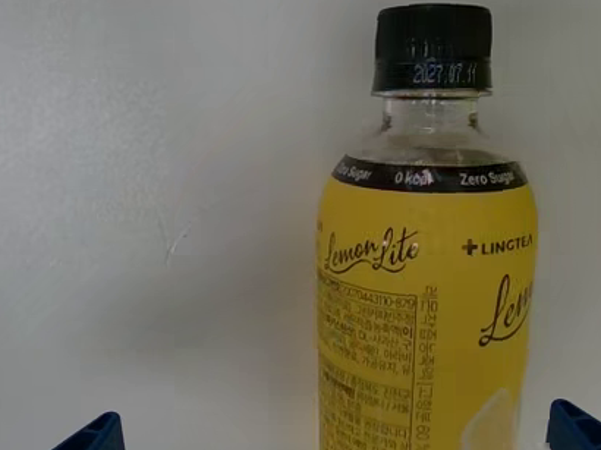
### For a 10 millimeters opening, is the black cap at (434, 47) narrow enough?
A. Yes
B. No
B

### How much does the black cap at (434, 47) measure along its longest side?
A. 18 millimeters
B. 29 millimeters
C. 12 millimeters
B

### Using depth, how far is the yellow-labelled plastic bottle at (425, 260) from the black cap at (434, 47)?
A. 148 millimeters
B. 74 millimeters
C. 105 millimeters
D. 53 millimeters
D

